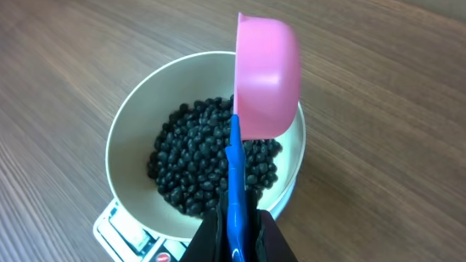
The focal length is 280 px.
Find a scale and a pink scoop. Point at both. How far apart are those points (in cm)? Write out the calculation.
Scale: at (146, 254), depth ≈ 27.3 cm
Pink scoop: at (266, 86), depth ≈ 14.0 cm
Difference across the image ≈ 18.5 cm
Depth difference = 27.3 - 14.0 = 13.3 cm
Straight-line distance = √(difference across the image² + depth difference²) = √(18.5² + 13.3²) = 22.8 cm
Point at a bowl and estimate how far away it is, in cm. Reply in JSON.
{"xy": [195, 78], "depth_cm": 28.1}
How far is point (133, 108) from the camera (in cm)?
26.0
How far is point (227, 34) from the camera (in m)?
0.408
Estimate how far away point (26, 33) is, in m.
0.503
